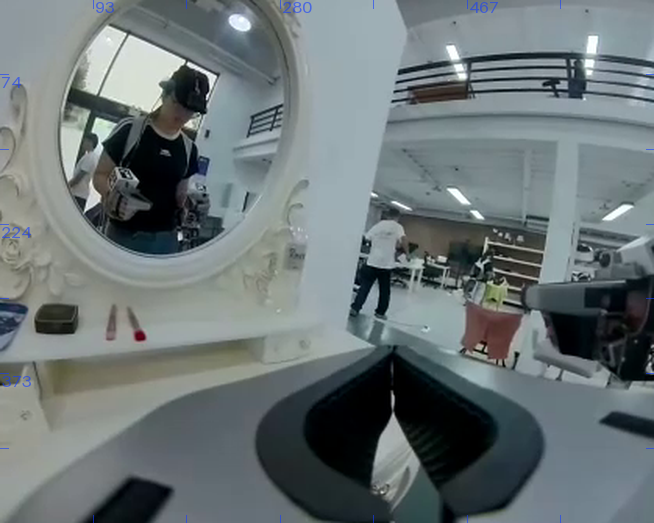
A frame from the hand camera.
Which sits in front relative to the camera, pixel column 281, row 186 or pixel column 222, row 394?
Pixel column 222, row 394.
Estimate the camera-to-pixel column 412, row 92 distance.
2.74 meters.
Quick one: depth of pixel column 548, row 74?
1.46 meters.
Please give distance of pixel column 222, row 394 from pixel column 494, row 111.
2.96 meters.
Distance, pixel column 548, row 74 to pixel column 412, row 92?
1.90 meters.
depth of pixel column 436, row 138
2.35 meters.
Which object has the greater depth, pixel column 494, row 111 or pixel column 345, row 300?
Pixel column 494, row 111.
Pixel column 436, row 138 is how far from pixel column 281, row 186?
2.62 meters.
